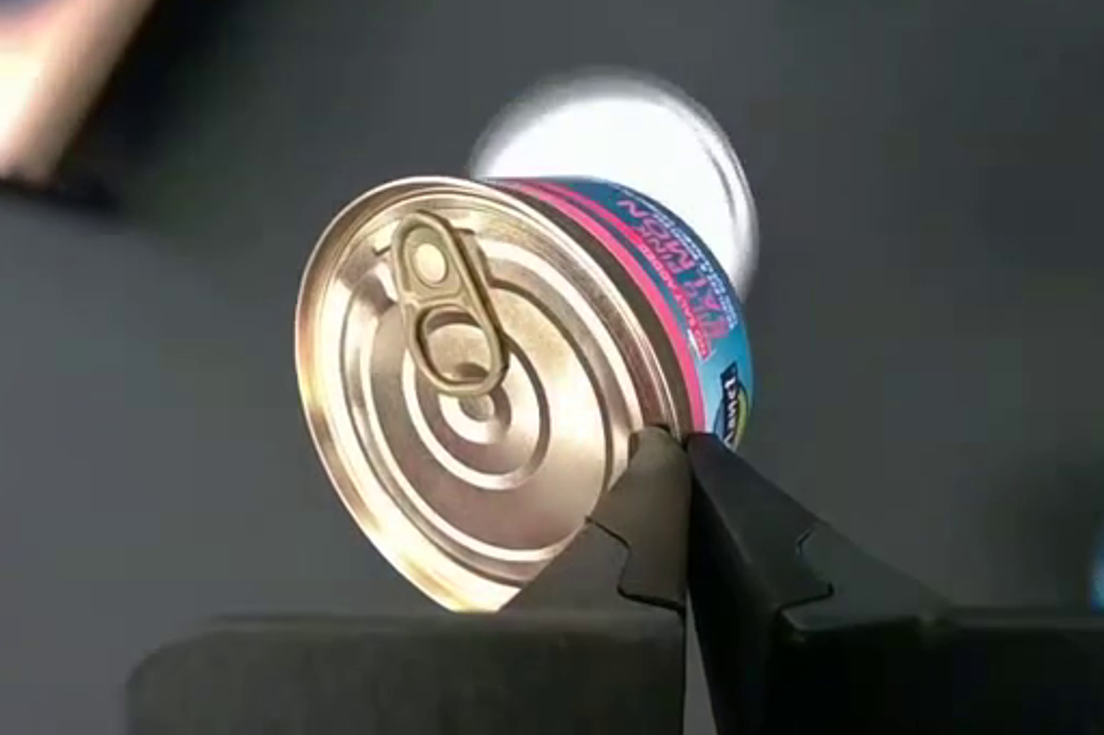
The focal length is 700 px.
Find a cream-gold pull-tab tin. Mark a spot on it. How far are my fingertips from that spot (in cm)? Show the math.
Where the fingertips would meet: at (678, 475), depth ≈ 11.0 cm
Cream-gold pull-tab tin: at (518, 313), depth ≈ 10.8 cm
Forward = object depth − fingertip depth = 10.8 − 11.0 = -0.2 cm
Right of the fingertips ≈ -2.5 cm
Down from the fingertips ≈ -2.5 cm
Total distance = √(forward² + right² + down²) = √((-0.2)² + (-2.5)² + (-2.5)²) = 3.5 cm
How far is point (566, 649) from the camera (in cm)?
3.5
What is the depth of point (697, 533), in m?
0.084
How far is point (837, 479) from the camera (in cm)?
22.8
